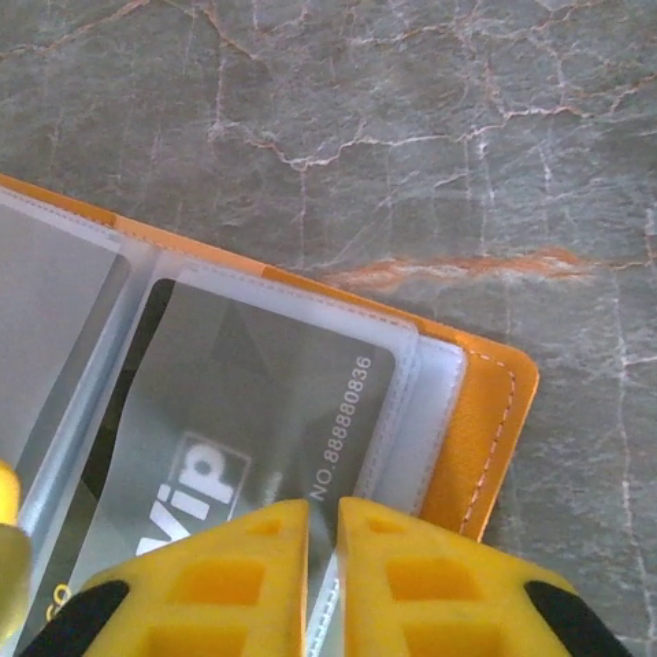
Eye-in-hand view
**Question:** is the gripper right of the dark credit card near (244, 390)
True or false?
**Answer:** true

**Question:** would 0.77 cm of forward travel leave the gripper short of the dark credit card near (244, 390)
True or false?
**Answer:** true

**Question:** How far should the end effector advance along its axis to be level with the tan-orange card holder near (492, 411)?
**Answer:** In the gripper's forward direction, the gap from the tips to the tan-orange card holder near (492, 411) measures 0.4 in.

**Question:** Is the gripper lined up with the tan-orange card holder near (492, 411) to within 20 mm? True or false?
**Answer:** false

